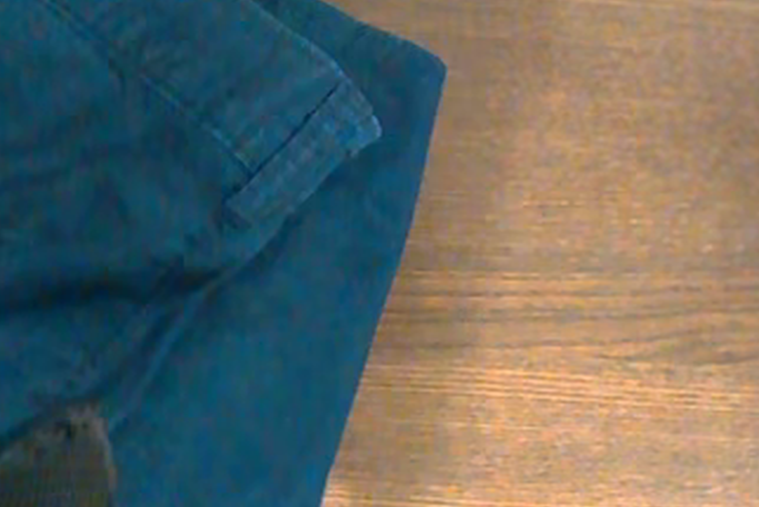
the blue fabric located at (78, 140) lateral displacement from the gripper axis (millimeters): 110 to the left
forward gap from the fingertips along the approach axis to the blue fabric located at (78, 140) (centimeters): 11.6
